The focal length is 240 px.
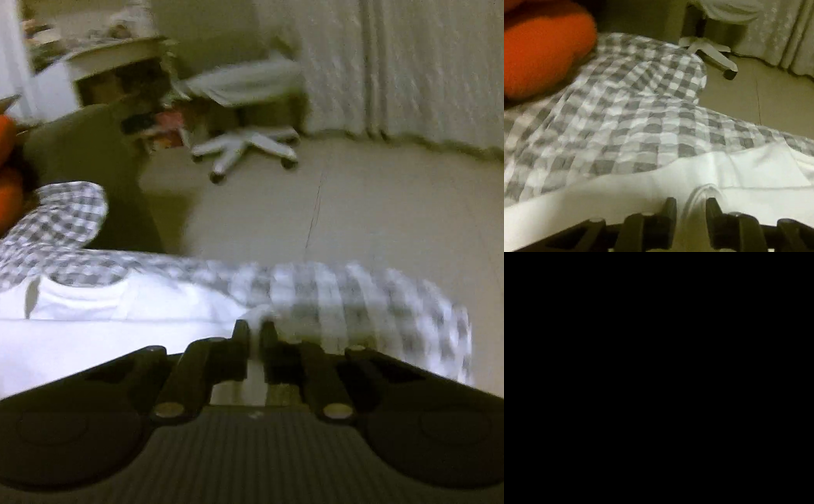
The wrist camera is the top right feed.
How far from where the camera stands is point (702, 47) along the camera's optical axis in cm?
133.2

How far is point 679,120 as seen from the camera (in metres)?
0.254

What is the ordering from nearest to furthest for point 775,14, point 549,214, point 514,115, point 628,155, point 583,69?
point 549,214 → point 628,155 → point 514,115 → point 583,69 → point 775,14

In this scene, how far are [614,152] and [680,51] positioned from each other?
0.948 ft

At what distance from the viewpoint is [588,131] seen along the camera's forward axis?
23.8cm

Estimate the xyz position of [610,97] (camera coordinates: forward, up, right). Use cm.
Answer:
(29.3, 3.5, -6.1)

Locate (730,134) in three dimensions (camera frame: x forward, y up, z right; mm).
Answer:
(255, -10, 78)

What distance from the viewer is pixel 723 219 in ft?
0.323

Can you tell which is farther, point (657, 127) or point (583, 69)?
point (583, 69)

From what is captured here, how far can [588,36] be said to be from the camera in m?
0.331

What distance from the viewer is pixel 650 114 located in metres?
0.264

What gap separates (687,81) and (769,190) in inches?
11.37

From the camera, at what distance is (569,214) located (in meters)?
0.147

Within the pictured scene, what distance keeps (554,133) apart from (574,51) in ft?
0.435

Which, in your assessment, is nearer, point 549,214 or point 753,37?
point 549,214

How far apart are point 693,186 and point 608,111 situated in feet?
0.478

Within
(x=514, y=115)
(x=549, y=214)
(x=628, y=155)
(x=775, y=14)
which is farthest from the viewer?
(x=775, y=14)

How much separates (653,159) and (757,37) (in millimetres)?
1626

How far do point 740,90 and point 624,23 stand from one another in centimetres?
94.4

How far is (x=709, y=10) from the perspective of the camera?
974 mm

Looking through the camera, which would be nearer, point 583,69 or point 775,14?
point 583,69

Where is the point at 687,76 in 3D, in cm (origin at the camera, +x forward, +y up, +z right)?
(43.0, 9.1, 5.0)

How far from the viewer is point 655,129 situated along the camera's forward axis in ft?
0.773
